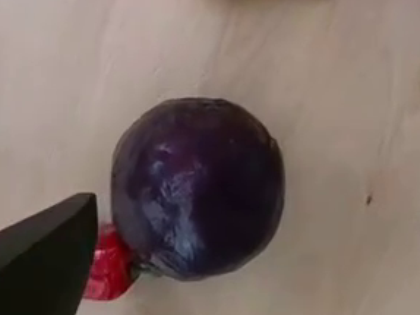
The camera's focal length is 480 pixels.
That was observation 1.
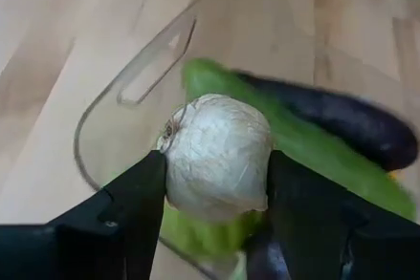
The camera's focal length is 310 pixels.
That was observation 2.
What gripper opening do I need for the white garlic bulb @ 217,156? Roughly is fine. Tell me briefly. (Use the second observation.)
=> 32 mm wide.
